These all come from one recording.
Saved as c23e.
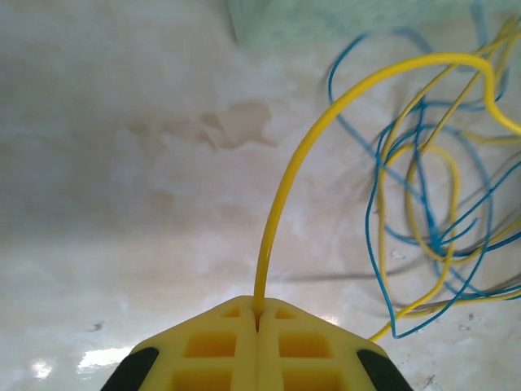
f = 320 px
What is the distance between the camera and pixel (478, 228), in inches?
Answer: 8.8 in
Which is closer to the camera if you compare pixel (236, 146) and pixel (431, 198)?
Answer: Pixel (236, 146)
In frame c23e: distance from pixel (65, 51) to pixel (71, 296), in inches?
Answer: 4.7 in
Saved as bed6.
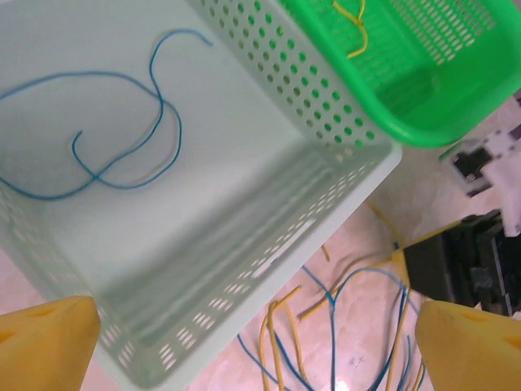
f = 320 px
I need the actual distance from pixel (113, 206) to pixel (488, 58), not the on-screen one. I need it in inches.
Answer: 16.8 in
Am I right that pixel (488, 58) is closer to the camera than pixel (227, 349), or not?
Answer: Nope
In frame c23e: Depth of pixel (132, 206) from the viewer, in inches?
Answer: 6.4 in
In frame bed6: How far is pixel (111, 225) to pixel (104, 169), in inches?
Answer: 1.8 in
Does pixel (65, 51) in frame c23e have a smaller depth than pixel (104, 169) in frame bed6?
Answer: Yep
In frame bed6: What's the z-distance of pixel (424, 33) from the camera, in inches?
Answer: 15.9 in
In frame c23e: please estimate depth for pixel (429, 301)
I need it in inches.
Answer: 8.4 in
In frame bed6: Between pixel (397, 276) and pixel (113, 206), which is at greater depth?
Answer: Pixel (397, 276)
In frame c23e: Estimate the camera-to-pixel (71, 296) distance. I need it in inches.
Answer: 6.1 in
